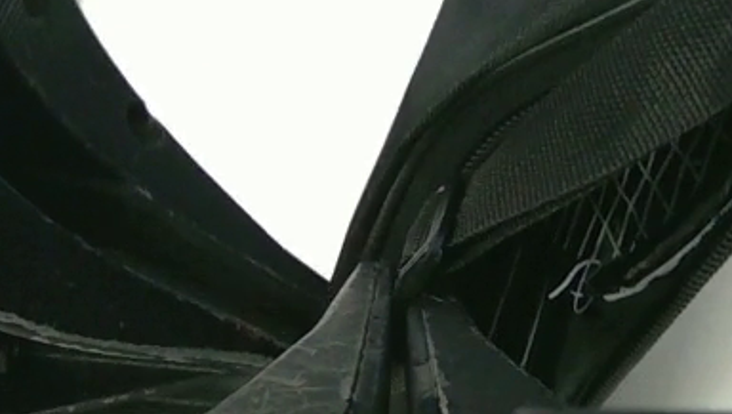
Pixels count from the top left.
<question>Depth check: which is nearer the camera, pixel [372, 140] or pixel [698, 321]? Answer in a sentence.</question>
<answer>In the depth comparison of pixel [372, 140] and pixel [698, 321], the closer one is pixel [698, 321].</answer>
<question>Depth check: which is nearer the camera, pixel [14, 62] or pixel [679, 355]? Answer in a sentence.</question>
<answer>In the depth comparison of pixel [14, 62] and pixel [679, 355], the closer one is pixel [14, 62].</answer>
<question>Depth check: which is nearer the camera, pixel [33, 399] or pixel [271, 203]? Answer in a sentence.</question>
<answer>In the depth comparison of pixel [33, 399] and pixel [271, 203], the closer one is pixel [33, 399].</answer>
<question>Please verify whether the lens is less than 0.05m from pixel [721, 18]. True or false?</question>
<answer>false</answer>
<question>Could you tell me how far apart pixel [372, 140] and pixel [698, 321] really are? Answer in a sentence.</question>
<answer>The estimated distance from pixel [698, 321] to pixel [372, 140] is 0.159m.</answer>
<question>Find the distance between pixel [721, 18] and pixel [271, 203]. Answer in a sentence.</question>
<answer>Between pixel [721, 18] and pixel [271, 203], the distance is 0.323m.</answer>
